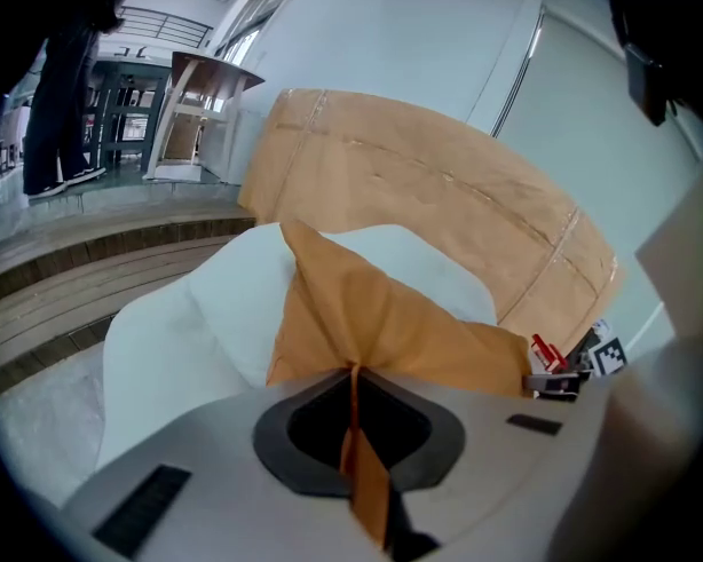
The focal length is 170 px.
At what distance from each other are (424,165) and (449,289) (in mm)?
500

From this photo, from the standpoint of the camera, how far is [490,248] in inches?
21.03

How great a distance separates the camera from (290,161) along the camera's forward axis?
0.796 m

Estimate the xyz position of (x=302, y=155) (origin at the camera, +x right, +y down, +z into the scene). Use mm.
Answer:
(-250, -653, 757)

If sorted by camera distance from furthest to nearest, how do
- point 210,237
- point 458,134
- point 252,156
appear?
point 252,156 > point 210,237 > point 458,134

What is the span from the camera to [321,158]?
2.384ft

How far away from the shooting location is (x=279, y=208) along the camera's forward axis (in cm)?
90.0

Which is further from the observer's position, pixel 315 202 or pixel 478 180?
pixel 315 202

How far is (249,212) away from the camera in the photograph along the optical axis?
3.175 feet

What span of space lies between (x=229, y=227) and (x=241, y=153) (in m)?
0.576

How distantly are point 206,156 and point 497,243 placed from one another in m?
2.217

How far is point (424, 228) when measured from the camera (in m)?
0.630

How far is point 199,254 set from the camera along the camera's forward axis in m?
0.626

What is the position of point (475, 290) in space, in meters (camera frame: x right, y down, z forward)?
(0.314, 0.023, 0.383)

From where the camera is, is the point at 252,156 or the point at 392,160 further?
the point at 252,156

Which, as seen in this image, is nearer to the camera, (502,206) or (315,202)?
(502,206)

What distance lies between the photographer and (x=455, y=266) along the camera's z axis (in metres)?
0.381

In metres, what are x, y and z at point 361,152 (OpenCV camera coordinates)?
(0.044, -0.555, 0.645)

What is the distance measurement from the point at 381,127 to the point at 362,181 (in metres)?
0.251

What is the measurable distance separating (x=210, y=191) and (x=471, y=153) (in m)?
1.423

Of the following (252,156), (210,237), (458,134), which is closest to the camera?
(458,134)

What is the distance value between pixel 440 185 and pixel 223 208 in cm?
114.9

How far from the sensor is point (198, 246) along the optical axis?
65.8cm
